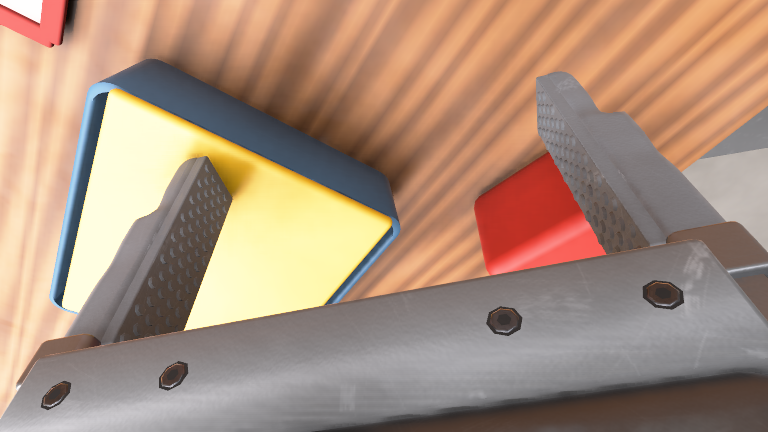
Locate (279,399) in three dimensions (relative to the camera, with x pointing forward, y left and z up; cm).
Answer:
(6.2, 1.4, -2.5)

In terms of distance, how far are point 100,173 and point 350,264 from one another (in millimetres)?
98

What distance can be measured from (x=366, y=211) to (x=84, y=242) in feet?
0.381

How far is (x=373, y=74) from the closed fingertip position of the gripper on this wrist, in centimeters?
4.0

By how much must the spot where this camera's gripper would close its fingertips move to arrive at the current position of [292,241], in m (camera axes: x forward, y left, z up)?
(0.028, 0.032, -0.035)

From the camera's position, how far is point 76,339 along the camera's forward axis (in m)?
0.095

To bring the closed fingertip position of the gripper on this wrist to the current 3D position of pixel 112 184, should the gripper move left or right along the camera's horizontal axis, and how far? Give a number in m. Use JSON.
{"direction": "left", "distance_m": 0.094}

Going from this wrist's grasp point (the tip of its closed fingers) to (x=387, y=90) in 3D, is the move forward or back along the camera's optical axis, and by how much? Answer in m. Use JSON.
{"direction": "forward", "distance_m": 0.030}

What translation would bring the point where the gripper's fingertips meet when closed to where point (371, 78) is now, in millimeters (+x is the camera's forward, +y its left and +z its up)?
(26, 0, 30)

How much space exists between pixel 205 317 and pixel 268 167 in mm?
98

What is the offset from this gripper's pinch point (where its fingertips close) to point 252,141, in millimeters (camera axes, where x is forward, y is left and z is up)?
(12, 43, 3)

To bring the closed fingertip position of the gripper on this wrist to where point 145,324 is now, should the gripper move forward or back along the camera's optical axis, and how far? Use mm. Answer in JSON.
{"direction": "back", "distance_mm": 44}

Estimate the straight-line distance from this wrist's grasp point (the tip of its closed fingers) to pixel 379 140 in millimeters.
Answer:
46

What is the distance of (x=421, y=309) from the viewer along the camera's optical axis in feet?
0.221

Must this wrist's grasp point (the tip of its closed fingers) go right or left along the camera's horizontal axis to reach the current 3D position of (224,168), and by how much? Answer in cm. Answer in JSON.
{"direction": "left", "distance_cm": 5.1}

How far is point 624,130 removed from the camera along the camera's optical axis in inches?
4.21

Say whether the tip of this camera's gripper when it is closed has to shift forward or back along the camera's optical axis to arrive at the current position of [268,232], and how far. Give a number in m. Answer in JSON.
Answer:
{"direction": "forward", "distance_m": 0.025}

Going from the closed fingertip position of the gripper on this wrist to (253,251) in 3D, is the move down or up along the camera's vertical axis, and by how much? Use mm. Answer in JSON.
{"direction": "down", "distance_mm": 39}

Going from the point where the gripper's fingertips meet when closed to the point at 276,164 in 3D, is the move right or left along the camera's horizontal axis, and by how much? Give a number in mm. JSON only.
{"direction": "left", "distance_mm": 33}

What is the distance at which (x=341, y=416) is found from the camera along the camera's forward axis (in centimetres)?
5.8
